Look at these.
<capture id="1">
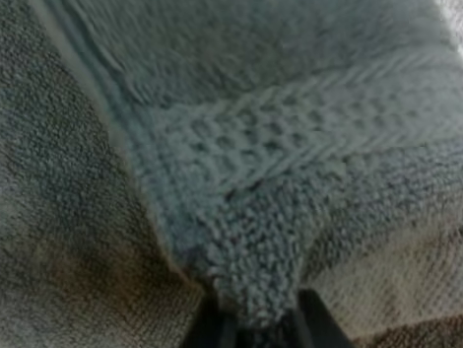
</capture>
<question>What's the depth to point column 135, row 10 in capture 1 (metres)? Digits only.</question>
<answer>0.153</answer>
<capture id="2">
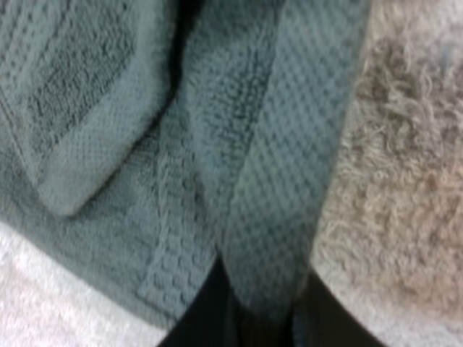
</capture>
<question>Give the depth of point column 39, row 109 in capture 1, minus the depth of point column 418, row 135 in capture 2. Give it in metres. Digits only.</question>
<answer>0.056</answer>
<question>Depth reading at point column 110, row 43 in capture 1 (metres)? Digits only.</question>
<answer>0.154</answer>
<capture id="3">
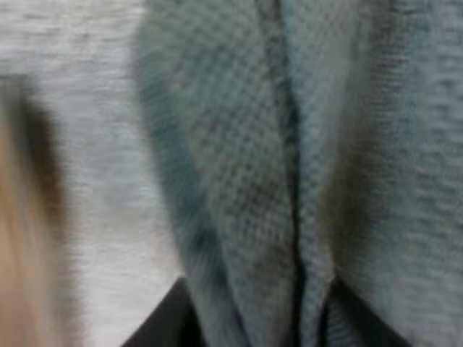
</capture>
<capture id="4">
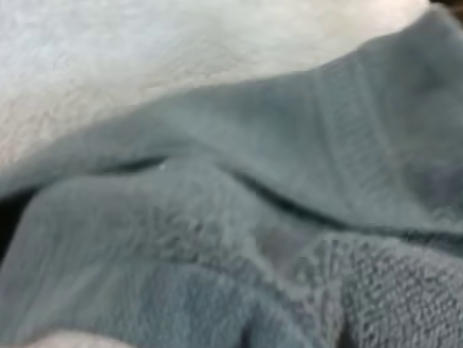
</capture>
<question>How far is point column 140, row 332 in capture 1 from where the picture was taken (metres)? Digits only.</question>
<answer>0.176</answer>
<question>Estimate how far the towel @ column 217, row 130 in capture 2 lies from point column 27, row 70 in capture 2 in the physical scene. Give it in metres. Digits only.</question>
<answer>0.080</answer>
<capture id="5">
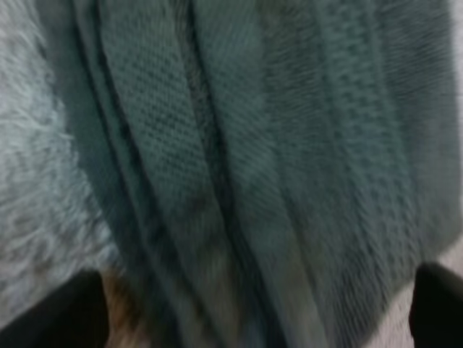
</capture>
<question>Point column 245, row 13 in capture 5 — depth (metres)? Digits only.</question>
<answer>0.113</answer>
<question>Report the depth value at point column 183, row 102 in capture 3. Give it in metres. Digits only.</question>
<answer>0.094</answer>
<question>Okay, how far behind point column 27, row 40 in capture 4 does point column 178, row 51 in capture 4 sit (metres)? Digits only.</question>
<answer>0.056</answer>
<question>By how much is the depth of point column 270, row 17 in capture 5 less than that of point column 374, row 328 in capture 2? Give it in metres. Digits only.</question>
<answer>0.028</answer>
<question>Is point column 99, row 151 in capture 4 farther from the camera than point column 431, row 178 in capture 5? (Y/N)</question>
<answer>Y</answer>
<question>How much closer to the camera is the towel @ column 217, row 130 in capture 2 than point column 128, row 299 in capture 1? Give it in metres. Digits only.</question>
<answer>0.071</answer>
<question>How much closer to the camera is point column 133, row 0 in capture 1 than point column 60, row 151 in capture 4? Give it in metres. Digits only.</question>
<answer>0.111</answer>
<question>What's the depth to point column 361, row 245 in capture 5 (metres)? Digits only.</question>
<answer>0.145</answer>
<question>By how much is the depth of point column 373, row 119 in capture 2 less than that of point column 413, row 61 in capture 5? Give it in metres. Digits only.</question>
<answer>0.034</answer>
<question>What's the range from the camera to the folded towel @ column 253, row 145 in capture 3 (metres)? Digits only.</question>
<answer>0.093</answer>
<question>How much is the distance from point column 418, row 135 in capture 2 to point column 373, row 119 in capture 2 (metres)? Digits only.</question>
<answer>0.012</answer>
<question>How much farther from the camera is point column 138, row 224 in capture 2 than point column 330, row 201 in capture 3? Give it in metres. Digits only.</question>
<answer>0.052</answer>
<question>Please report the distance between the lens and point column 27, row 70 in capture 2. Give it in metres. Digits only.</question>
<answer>0.145</answer>
